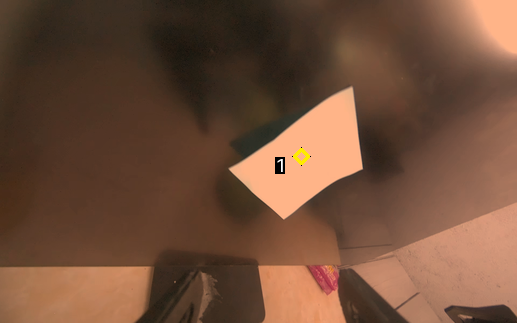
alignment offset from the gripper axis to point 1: right: 2.7 cm, up: 3.8 cm
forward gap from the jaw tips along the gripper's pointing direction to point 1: 5.3 cm
